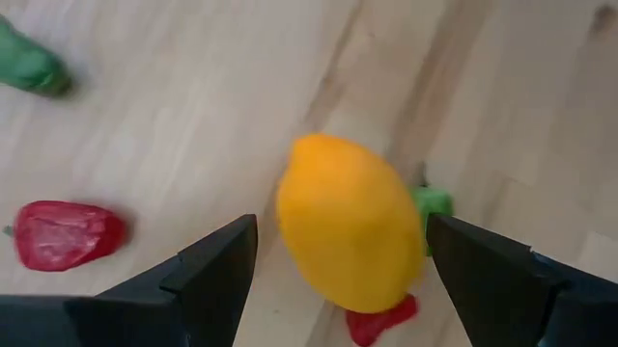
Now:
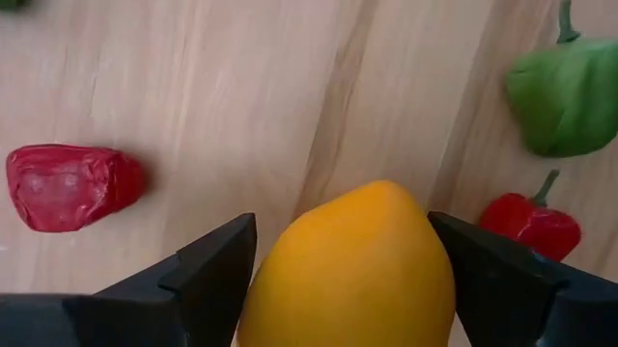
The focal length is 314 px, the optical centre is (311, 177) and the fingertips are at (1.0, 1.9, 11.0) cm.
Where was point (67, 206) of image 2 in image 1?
[63, 250]
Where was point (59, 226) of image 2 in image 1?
[51, 265]
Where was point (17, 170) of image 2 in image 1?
[27, 220]
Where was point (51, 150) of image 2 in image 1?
[59, 207]
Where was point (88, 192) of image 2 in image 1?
[83, 240]
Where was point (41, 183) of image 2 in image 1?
[45, 231]
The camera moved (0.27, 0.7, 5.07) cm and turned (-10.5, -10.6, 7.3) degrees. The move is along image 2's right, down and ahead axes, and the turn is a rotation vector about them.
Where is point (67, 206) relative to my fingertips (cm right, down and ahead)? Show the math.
In image 1: (63, 250)
Lens distortion: small
Corrected for the turn = (63, 250) rotated by (10.5, 10.6, -7.3) degrees = (158, 210)
Shift in x = 158 - 67 = 91 px
Pixels from centre = 158 - 311 = -153 px
Depth = (focal length * move right - pixels from centre * move ahead) / shift = (314 * 0.27 - (-153) * 5.07) / 91 = (84.78 - (-775.71)) / 91 = 860.49 / 91 = 9.5 cm
Right of the camera ~ -7.5 cm
Down from the camera ~ 0.9 cm
From the fingertips = (right, down, depth) - fingertips = (-7.5, 0.9, 9.5) - (1.0, 1.9, 11.0) = (-8.5, -1.0, -1.5) cm
Is that point where the fingertips would close? no
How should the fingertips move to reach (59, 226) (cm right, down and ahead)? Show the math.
In image 1: (51, 265)
Lens distortion: small
Corrected for the turn = (51, 265) rotated by (10.5, 10.6, -7.3) degrees = (152, 223)
Shift in x = 152 - 59 = 93 px
Pixels from centre = 152 - 311 = -159 px
Depth = (focal length * move right - pixels from centre * move ahead) / shift = (314 * 0.27 - (-159) * 5.07) / 93 = (84.78 - (-806.13)) / 93 = 890.91 / 93 = 9.6 cm
Right of the camera = (x - centre x) * depth / focal length = (59 - 311) * 9.6 / 314 = -7.7 cm
Down from the camera = (y - centre y) * depth / focal length = (226 - 177) * 9.6 / 314 = 1.5 cm
From the fingertips = (right, down, depth) - fingertips = (-7.7, 1.5, 9.6) - (1.0, 1.9, 11.0) = (-8.7, -0.4, -1.4) cm
Is that point where the fingertips would close? no
